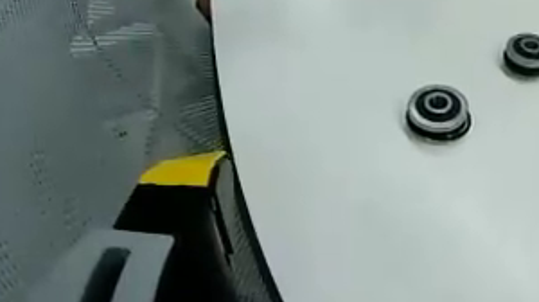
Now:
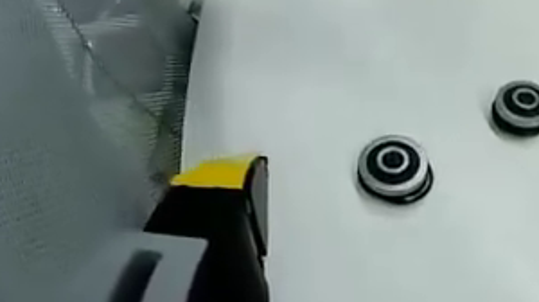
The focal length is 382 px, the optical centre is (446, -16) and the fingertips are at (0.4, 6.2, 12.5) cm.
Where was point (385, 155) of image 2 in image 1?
[431, 99]
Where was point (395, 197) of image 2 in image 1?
[440, 134]
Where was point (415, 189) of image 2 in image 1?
[458, 127]
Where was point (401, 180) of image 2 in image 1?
[447, 119]
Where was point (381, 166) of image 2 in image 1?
[429, 108]
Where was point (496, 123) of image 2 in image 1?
[508, 66]
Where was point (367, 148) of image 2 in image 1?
[414, 95]
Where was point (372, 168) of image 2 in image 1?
[421, 110]
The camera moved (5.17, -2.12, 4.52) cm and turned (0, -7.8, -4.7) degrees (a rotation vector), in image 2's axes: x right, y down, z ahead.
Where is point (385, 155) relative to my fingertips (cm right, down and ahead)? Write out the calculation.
In image 1: (431, 99)
Lens distortion: large, but it mostly cancels out here
With the camera's turn undone = (431, 99) rotated by (0, 7.8, 4.7) degrees = (474, 100)
Shift in x = 474 − 385 = 89 px
Pixels from centre = 474 − 446 = 28 px
Depth = (focal length × move right − pixels from centre × move ahead) / shift = (382 × 5.17 − 28 × 4.52) / 89 = (1974.94 − 126.56) / 89 = 1848.38 / 89 = 20.8 cm
Right of the camera ≈ -3.6 cm
Down from the camera ≈ 10.1 cm
From the fingertips = (right, down, depth) − fingertips = (-3.6, 10.1, 20.8) − (0.4, 6.2, 12.5) = (-4.0, 3.9, 8.3) cm
Would the fingertips close on that exact spot? no
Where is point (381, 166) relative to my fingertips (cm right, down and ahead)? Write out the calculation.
In image 1: (429, 108)
Lens distortion: large, but it mostly cancels out here
With the camera's turn undone = (429, 108) rotated by (0, 7.8, 4.7) degrees = (471, 108)
Shift in x = 471 − 381 = 90 px
Pixels from centre = 471 − 446 = 25 px
Depth = (focal length × move right − pixels from centre × move ahead) / shift = (382 × 5.17 − 25 × 4.52) / 90 = (1974.94 − 113) / 90 = 1861.94 / 90 = 20.7 cm
Right of the camera ≈ -3.9 cm
Down from the camera ≈ 10.9 cm
From the fingertips = (right, down, depth) − fingertips = (-3.9, 10.9, 20.7) − (0.4, 6.2, 12.5) = (-4.3, 4.7, 8.2) cm
Would the fingertips close on that exact spot? no
